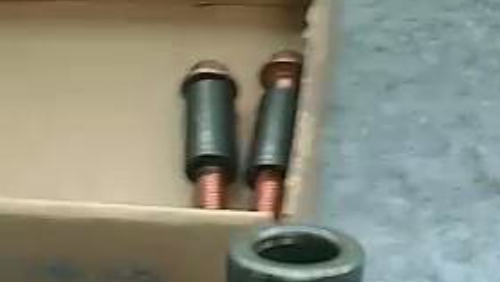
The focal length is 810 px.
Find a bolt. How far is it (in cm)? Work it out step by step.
Pixel: (210, 87)
Edge pixels: (184, 136), (234, 134)
Apparent span = √((234 - 184)² + (136 - 134)²) = 50 px
True span ≈ 1.7 cm
Depth = focal length · true span / apparent span = 810 · 1.7 / 50 = 27.5 cm
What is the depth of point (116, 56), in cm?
31.2
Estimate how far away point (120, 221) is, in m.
0.199
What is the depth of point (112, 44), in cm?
31.6
